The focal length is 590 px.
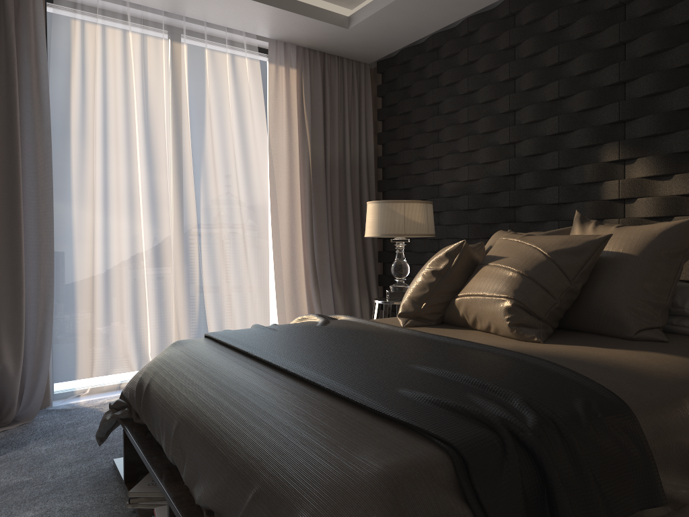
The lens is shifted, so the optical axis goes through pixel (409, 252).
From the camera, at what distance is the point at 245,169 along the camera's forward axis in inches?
172

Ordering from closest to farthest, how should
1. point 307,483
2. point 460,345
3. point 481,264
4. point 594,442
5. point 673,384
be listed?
point 307,483
point 594,442
point 673,384
point 460,345
point 481,264

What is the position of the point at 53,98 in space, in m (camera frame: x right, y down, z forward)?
(-2.09, -0.90, 3.48)

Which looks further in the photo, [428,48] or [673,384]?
[428,48]

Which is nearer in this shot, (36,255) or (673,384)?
(673,384)

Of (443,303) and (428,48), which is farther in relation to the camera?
(428,48)

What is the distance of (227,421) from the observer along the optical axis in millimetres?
1566

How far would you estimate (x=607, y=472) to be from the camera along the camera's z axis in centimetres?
136

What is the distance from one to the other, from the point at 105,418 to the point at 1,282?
1.28 m

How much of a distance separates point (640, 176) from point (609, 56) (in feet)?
2.21

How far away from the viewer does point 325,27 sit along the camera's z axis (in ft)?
13.8

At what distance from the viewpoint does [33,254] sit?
3343 millimetres

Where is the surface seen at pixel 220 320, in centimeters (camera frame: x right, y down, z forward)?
(-135, 48, 423)

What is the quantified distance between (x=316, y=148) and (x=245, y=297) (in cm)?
130

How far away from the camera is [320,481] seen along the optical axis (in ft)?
3.83

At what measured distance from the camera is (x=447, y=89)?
4.24 m

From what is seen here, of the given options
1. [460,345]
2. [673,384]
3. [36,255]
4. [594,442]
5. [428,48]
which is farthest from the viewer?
[428,48]

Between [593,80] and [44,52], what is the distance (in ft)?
10.2

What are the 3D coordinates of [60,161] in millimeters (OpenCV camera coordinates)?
(-2069, -538, 3514)

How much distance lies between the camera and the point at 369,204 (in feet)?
12.4

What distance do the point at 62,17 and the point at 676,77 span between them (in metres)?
3.44

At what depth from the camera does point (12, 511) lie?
2180 mm

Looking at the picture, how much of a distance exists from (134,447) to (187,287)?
71.9 inches
